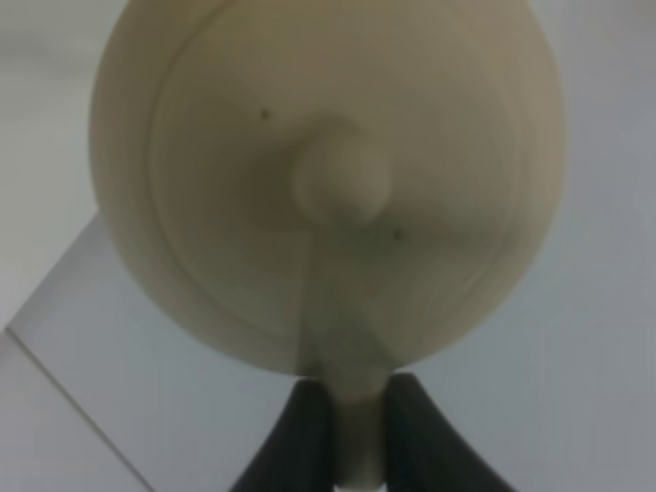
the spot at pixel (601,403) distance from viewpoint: 31.4cm
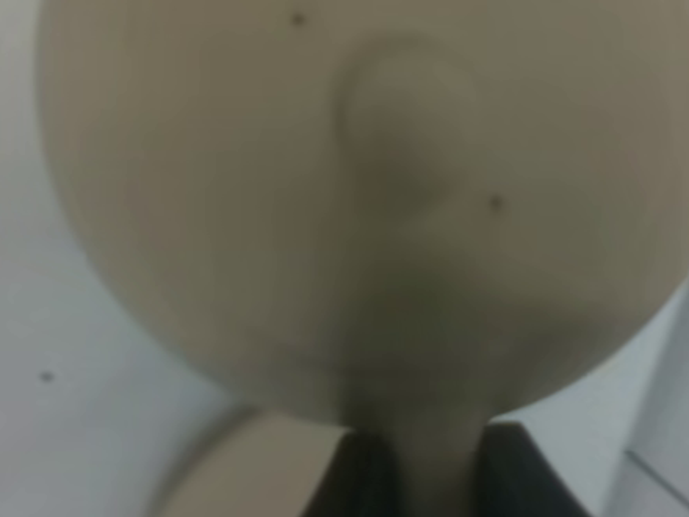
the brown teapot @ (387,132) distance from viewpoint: 12.2cm
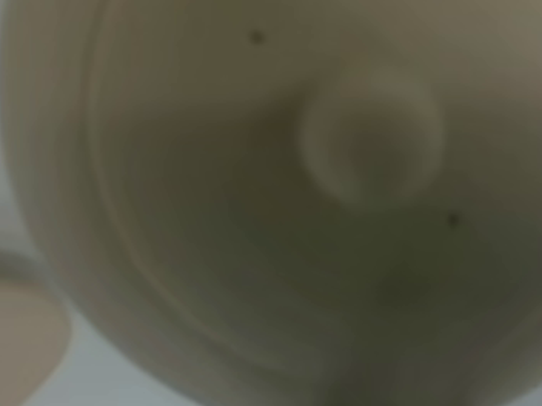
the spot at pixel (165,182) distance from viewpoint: 10.8cm
